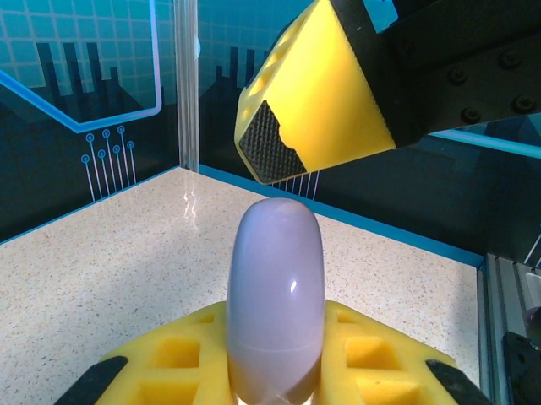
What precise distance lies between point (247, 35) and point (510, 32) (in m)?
0.688

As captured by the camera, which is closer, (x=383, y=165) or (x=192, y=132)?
(x=383, y=165)

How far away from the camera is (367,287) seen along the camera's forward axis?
519 millimetres

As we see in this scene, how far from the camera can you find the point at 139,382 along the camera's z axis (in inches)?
2.16

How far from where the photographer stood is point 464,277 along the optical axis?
561mm

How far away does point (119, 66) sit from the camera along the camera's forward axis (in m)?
0.654

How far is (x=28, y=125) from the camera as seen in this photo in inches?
21.35

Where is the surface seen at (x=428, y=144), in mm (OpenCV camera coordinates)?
(293, -107, 609)

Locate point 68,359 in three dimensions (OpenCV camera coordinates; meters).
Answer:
(-0.229, 0.180, 0.370)

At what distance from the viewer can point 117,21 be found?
622 mm

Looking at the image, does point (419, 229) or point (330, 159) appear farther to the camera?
point (419, 229)

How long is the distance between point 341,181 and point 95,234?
0.498 metres

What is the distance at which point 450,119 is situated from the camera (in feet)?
0.394

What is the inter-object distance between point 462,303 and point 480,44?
509mm

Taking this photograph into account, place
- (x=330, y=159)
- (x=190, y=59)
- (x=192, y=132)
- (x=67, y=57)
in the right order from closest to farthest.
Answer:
1. (x=330, y=159)
2. (x=67, y=57)
3. (x=190, y=59)
4. (x=192, y=132)

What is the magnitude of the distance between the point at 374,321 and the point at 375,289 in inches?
18.75

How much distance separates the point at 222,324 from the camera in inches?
2.84

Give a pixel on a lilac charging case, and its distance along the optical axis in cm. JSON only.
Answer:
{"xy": [275, 295], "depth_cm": 5.9}
